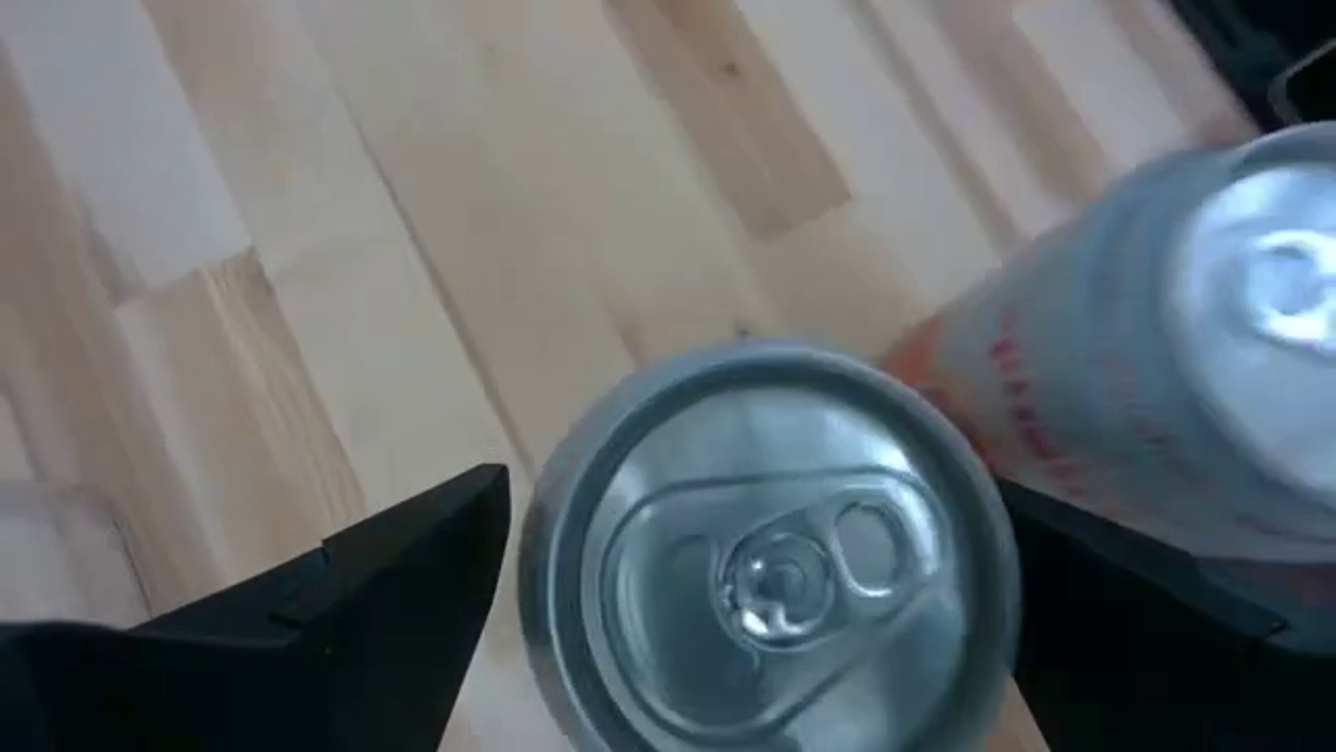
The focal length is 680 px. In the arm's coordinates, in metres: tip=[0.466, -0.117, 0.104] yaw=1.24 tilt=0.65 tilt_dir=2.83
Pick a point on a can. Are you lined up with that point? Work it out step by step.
Can: pixel (767, 550)
Spot straight below the gripper: (736, 502)
Gap right in the image ~ 0.003 m
Gap up in the image ~ -0.009 m
Image right, in the arm's axes = (cos(yaw), sin(yaw)) = (cos(1.24), sin(1.24)) = (0.325, 0.946)
Image up, in the arm's axes = (-sin(yaw), cos(yaw)) = (-0.946, 0.325)
Move = gap right * image right + gap up * image up = 0.003 * (0.325, 0.946) + (-0.009) * (-0.946, 0.325) = (0.009, 0.000) m
New position = tip + move = (0.466, -0.117) + (0.009, 0.000) = (0.475, -0.117) m
Length of the move = sqrt(0.009**2 + 0.000**2) = 0.009 m
Lined up (within 0.02 m)? 0.009 < 0.02, so yes
